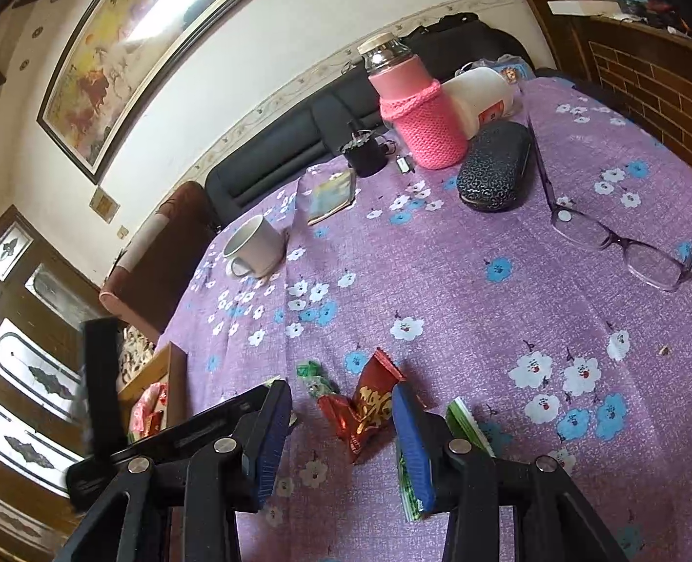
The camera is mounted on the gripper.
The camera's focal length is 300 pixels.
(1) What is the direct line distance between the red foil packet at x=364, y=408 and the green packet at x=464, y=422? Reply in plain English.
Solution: Straight-line distance, the red foil packet at x=364, y=408 to the green packet at x=464, y=422: 6.5 centimetres.
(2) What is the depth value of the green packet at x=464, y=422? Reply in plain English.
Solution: The photo places the green packet at x=464, y=422 at a depth of 13.9 centimetres.
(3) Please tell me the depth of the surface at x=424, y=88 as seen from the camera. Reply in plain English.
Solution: Seen from the camera, the surface at x=424, y=88 lies at a depth of 28.7 centimetres.
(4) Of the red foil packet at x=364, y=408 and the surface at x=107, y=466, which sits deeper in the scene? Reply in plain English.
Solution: Of the pair the red foil packet at x=364, y=408 and the surface at x=107, y=466, the one farther out is the red foil packet at x=364, y=408.
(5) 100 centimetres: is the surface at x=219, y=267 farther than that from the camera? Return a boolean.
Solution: false
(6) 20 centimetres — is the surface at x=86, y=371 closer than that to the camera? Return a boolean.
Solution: true
